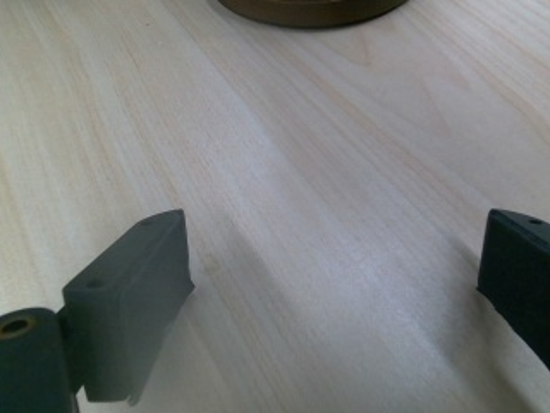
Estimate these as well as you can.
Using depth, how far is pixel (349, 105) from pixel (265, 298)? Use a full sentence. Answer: The 3D distance between pixel (349, 105) and pixel (265, 298) comes to 0.073 m.
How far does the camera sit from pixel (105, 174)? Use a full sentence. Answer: Measured from the camera, pixel (105, 174) is 0.127 m away.
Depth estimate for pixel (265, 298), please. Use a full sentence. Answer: The range from the camera to pixel (265, 298) is 0.101 m.
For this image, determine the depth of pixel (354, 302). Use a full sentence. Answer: In camera coordinates, pixel (354, 302) has a depth of 0.098 m.
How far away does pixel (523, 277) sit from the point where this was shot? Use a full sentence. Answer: Pixel (523, 277) is at a depth of 0.071 m.
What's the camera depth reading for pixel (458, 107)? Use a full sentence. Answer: Relative to the camera, pixel (458, 107) sits at a depth of 0.126 m.
